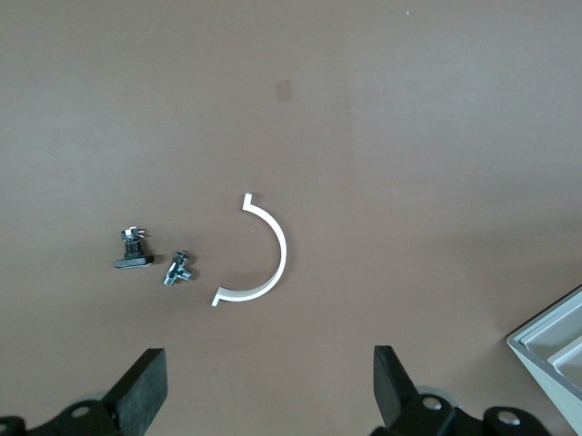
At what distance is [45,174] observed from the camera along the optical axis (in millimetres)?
556

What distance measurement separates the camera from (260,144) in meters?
0.55

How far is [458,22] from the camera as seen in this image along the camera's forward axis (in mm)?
517

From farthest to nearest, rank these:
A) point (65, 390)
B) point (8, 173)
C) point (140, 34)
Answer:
1. point (65, 390)
2. point (8, 173)
3. point (140, 34)

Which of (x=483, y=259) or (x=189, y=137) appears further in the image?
(x=483, y=259)

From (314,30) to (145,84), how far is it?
266 mm

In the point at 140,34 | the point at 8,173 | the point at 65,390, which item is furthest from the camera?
the point at 65,390

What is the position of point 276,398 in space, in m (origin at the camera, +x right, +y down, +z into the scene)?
(-0.030, 0.317, 0.630)

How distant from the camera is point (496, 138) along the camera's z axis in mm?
548

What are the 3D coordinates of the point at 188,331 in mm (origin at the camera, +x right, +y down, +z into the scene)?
(-182, 189, 607)

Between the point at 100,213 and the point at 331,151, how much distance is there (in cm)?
38.6

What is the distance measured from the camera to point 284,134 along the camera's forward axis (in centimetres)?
54.7

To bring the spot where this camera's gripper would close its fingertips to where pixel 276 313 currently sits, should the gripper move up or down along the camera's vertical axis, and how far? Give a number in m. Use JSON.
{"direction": "down", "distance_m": 0.095}

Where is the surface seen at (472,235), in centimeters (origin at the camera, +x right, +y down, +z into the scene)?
(29.4, 2.3, 57.7)

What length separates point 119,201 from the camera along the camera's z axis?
565 millimetres

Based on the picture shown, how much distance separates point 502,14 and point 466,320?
0.48m

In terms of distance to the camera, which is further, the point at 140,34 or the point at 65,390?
the point at 65,390

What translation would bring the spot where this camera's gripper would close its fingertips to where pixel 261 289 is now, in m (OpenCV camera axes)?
(-0.043, 0.049, 0.419)

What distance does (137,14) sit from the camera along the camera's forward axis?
51.3cm

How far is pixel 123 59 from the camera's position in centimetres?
52.5

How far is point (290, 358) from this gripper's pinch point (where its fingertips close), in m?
0.49

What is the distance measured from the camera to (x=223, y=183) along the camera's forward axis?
22.07 inches

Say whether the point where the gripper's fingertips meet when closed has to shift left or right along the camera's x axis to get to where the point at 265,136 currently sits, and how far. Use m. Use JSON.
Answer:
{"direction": "left", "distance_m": 0.034}

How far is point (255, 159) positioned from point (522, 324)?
0.54 metres

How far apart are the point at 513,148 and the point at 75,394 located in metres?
0.86

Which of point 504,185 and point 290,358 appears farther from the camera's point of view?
point 290,358

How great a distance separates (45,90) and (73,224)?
210 mm
